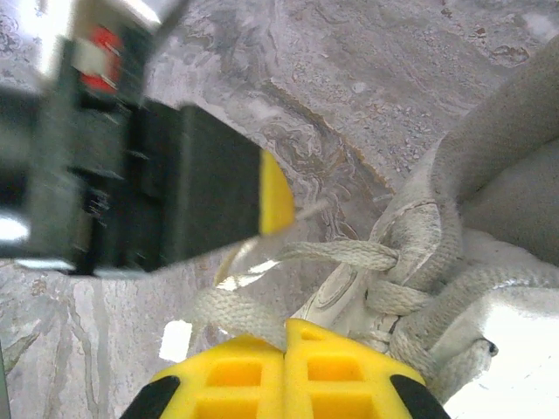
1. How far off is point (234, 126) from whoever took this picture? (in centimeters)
Depth: 29.3 centimeters.
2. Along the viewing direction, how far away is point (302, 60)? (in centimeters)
It's 29.2 centimeters away.
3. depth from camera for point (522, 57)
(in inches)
The depth is 8.1 inches.
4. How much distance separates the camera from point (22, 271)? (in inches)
13.2 inches or so.
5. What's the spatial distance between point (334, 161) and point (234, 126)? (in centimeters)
About 10.4 centimeters apart.
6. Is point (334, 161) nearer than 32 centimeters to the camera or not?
yep
